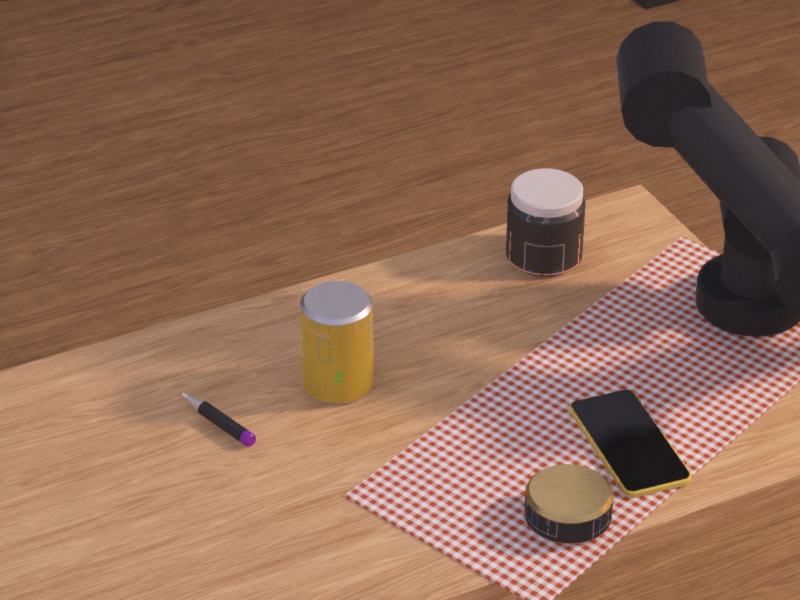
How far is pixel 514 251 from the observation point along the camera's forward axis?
2.545 metres

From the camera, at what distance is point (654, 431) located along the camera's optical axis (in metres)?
2.320

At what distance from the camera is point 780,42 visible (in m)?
4.756

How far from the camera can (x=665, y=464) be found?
2279 mm

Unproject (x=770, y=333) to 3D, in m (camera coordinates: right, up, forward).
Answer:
(0.397, -0.036, 2.455)

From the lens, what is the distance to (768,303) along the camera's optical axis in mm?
2449

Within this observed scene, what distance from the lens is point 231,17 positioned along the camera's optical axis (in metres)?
4.839

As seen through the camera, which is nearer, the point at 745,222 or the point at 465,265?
the point at 745,222

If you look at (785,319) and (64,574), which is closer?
(64,574)

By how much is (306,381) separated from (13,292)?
1.785 m

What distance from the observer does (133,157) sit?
173.42 inches

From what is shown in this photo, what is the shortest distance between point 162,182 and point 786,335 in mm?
2080

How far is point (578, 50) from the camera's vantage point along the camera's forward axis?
4729 millimetres

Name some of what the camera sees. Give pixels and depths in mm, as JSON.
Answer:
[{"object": "jar", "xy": [545, 222], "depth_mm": 2502}, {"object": "marker", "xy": [222, 421], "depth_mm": 2328}]

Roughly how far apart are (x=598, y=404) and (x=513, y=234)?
266 millimetres

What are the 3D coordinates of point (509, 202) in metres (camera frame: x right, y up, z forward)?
(0.121, 0.108, 2.533)

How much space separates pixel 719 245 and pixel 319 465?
2008 mm

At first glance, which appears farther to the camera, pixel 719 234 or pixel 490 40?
pixel 490 40
